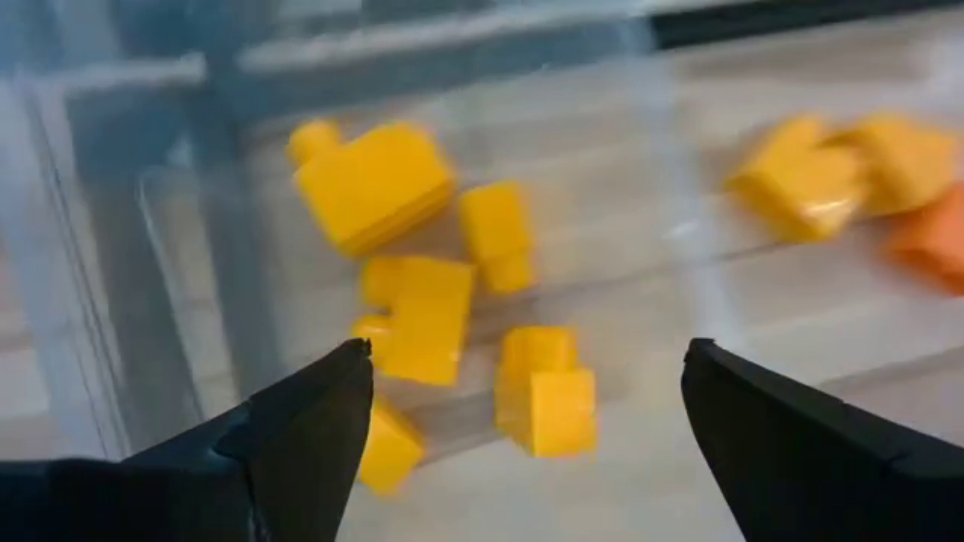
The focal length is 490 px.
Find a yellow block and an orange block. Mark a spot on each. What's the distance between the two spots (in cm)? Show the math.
Yellow block: at (497, 228), depth ≈ 25.8 cm
Orange block: at (925, 246), depth ≈ 29.1 cm
Gap across the image ≈ 25.9 cm
Depth gap = 29.1 - 25.8 = 3.3 cm
Straight-line distance = √(gap across the image² + depth gap²) = √(25.9² + 3.3²) = 26.1 cm
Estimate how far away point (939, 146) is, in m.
0.294
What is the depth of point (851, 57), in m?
0.325
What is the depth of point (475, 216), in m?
0.256
